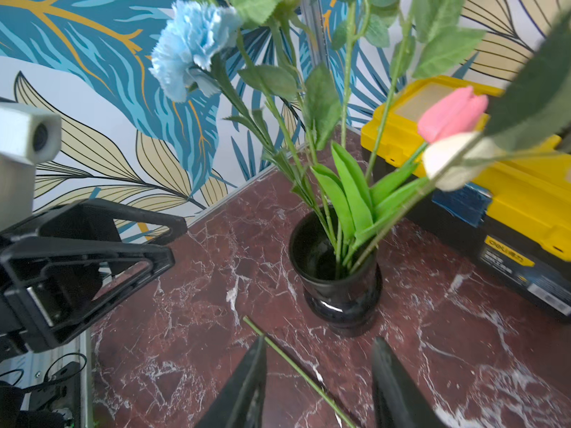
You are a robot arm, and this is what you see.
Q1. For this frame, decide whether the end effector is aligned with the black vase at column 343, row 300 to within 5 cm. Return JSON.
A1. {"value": false}

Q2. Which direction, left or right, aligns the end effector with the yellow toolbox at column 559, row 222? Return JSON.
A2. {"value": "right"}

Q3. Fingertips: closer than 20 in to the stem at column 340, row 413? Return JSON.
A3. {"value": true}

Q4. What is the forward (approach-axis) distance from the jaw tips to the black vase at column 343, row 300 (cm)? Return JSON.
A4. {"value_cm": 13.0}

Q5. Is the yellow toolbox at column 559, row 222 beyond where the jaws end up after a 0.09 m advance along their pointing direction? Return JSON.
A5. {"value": true}

